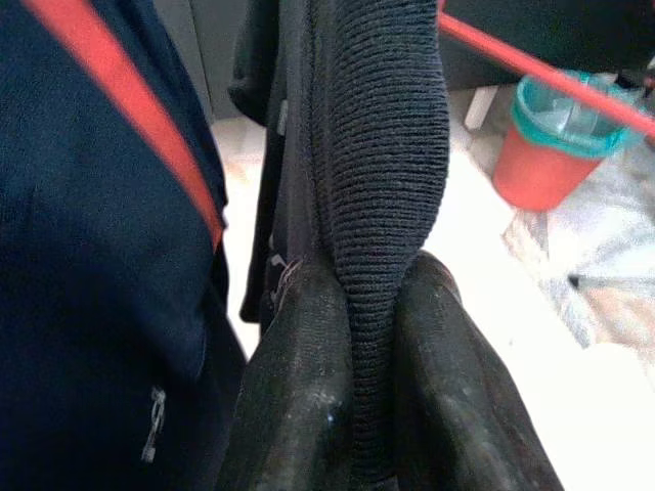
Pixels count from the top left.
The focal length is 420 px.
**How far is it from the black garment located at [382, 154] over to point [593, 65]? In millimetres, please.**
1232 millimetres.

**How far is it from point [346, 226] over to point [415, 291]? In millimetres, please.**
16 millimetres.

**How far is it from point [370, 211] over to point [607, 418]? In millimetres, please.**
939 millimetres.

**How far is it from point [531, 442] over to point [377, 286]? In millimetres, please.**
31 millimetres.

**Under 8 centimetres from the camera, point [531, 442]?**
Yes.

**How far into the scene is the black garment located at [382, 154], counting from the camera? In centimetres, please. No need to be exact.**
7 centimetres.

